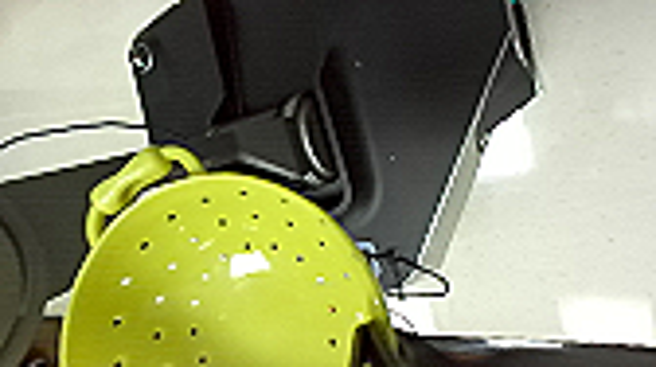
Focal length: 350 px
- The pale yellow-green bowl at (220, 286) and the spot at (197, 80): which one is nearer to the camera?
A. the spot at (197, 80)
B. the pale yellow-green bowl at (220, 286)
- B.
- The spot at (419, 130) and the spot at (232, 283): which one is nearer to the camera?
A. the spot at (232, 283)
B. the spot at (419, 130)
- A.
- The spot at (341, 165) and the spot at (615, 48): which one is nearer to the camera?
A. the spot at (341, 165)
B. the spot at (615, 48)
- A.
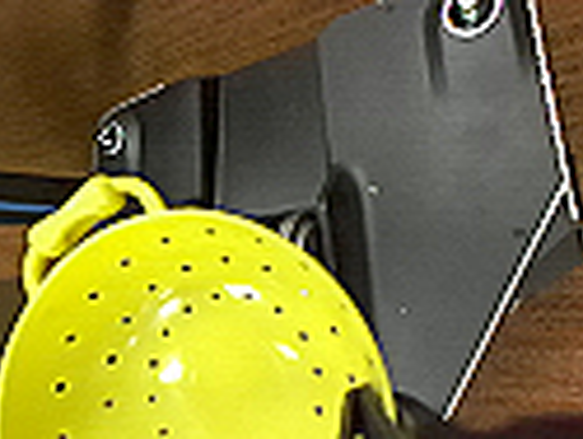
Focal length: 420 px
- The spot at (53, 310) and the spot at (123, 109): which one is nearer to the camera?
A. the spot at (123, 109)
B. the spot at (53, 310)
- B.
- The perforated yellow bowl at (188, 352) and the spot at (436, 338): which one is nearer to the camera?
A. the perforated yellow bowl at (188, 352)
B. the spot at (436, 338)
- A.
- The spot at (156, 245) and the spot at (100, 81): which one is nearer to the camera?
A. the spot at (100, 81)
B. the spot at (156, 245)
- B.
